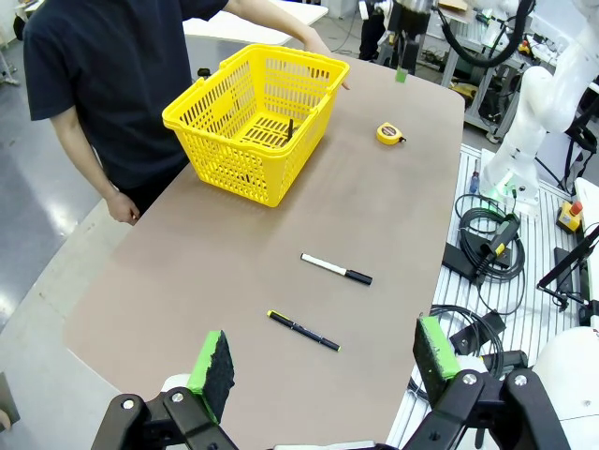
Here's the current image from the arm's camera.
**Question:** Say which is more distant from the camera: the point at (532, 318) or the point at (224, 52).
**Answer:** the point at (224, 52)

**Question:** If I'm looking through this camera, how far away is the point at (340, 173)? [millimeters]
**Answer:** 751 millimeters

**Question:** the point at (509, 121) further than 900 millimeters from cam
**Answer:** yes

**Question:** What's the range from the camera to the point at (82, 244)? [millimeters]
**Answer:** 1645 millimeters

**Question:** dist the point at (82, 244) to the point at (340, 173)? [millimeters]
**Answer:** 1601 millimeters

